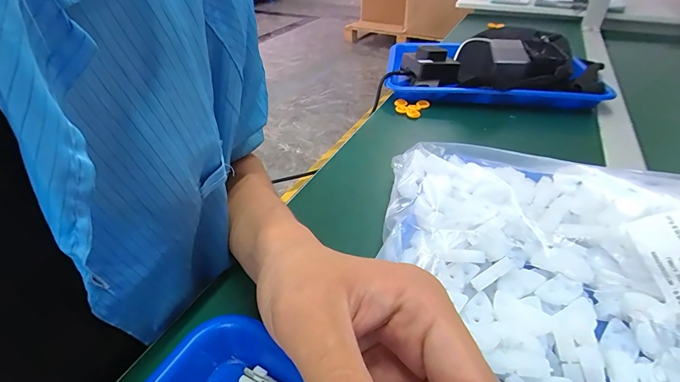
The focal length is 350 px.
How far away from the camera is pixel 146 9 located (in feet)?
0.53

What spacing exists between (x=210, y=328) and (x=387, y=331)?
0.13 m

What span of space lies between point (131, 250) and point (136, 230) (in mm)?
12

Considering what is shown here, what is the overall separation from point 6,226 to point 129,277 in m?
0.07

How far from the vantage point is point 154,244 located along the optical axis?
0.20 meters

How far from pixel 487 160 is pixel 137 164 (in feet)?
0.94

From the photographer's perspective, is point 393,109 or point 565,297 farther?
point 393,109

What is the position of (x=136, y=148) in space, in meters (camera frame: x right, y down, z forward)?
(-0.104, -0.022, 0.177)

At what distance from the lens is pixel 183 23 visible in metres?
0.18

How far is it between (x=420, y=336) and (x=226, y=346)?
147 mm

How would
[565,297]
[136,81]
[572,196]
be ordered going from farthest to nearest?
[572,196] → [565,297] → [136,81]

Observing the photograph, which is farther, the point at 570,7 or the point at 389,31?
the point at 389,31

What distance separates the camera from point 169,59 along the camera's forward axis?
0.572 feet

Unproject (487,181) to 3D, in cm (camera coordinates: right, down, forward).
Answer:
(12.8, -0.9, 30.0)

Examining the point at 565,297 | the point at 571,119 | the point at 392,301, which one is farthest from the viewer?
the point at 571,119

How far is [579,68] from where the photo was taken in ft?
1.83

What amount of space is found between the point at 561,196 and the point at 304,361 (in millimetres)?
272

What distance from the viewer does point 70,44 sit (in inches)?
5.37

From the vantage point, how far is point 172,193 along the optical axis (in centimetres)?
19.7

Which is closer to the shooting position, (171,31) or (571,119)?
(171,31)

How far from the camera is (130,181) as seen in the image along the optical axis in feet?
0.60

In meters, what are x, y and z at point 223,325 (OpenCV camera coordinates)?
(-0.075, 0.086, 0.221)

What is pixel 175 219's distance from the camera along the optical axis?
206 millimetres
